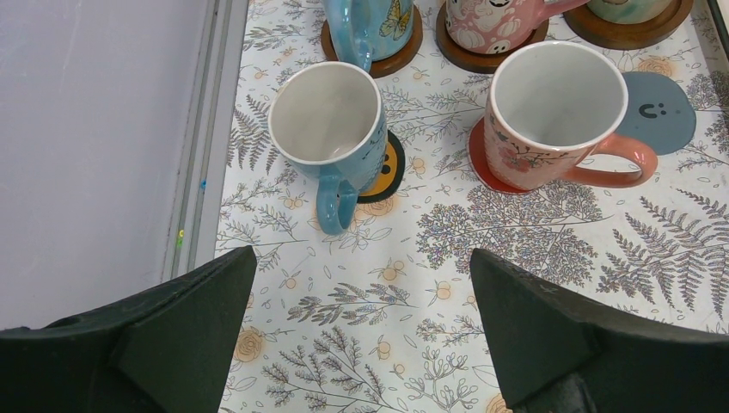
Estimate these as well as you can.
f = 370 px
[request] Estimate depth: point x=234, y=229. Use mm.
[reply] 359 millimeters
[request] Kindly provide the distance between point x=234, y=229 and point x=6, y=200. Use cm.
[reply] 16.3 centimeters
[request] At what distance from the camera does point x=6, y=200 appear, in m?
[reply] 0.262 meters
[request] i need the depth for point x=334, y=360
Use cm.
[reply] 30.6 centimeters
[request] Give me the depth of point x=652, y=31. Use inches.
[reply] 13.4 inches
